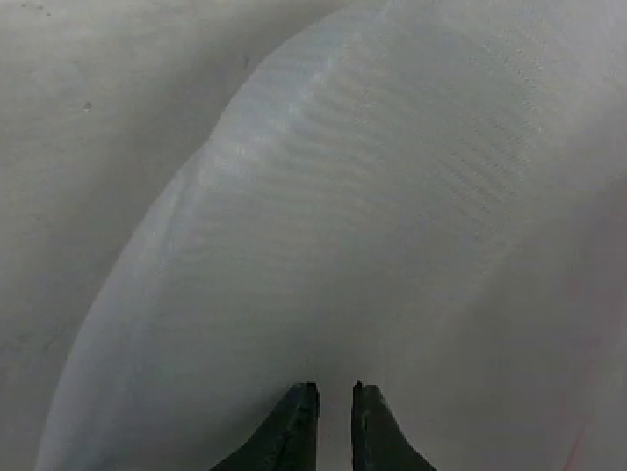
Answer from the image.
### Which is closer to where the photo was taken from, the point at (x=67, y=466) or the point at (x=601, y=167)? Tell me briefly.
The point at (x=67, y=466), I think.

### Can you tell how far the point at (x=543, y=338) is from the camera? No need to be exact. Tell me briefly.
About 19 centimeters from the camera.

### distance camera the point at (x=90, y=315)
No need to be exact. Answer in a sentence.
It's roughly 13 centimeters from the lens.

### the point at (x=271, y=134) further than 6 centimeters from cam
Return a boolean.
true

